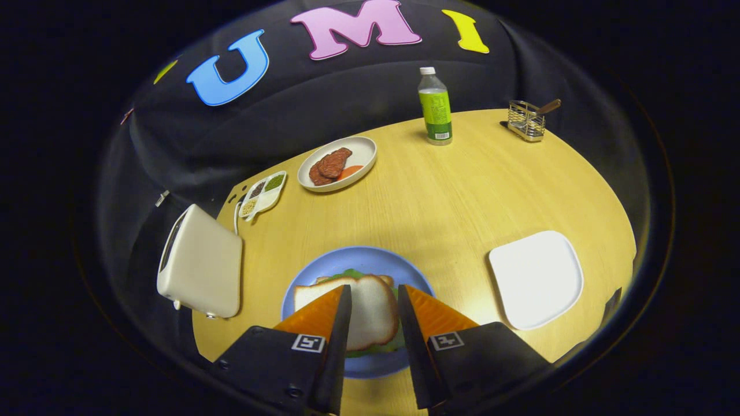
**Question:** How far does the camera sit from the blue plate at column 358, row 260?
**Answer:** 0.256 m

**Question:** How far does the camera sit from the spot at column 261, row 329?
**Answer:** 0.068 m

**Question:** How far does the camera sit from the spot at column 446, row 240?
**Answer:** 0.256 m

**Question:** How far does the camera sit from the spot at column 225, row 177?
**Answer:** 0.632 m

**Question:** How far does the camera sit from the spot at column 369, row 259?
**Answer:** 0.253 m

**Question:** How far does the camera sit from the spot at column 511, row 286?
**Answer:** 0.177 m

